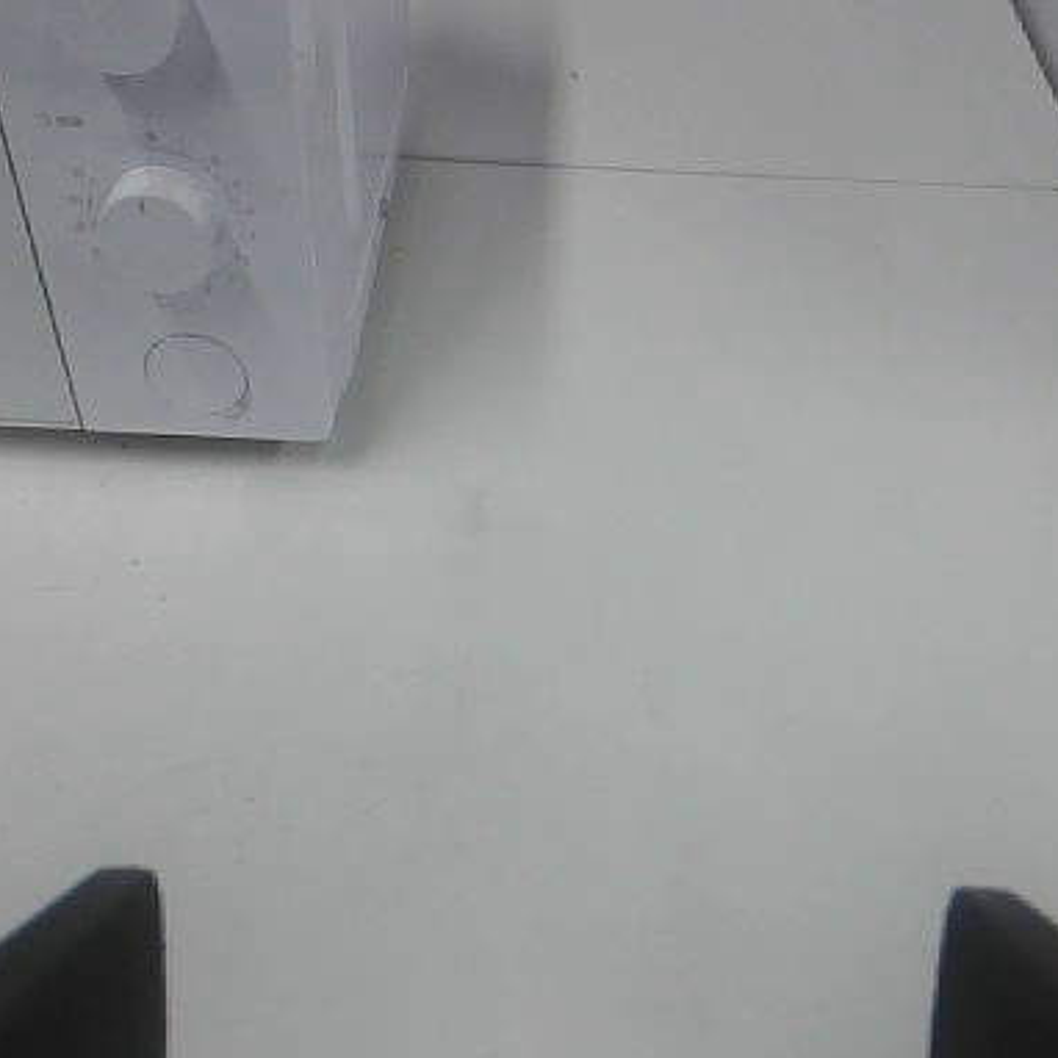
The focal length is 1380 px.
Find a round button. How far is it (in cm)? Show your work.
Location: (198, 375)
Edges: (148, 375), (247, 375)
Apparent span = 247 - 148 = 99 px
Physical span ≈ 3.4 cm
Distance = focal length · physical span / apparent span = 1380 · 3.4 / 99 = 47.4 cm
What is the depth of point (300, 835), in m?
0.407
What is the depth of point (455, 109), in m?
0.695
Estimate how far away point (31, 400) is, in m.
0.490
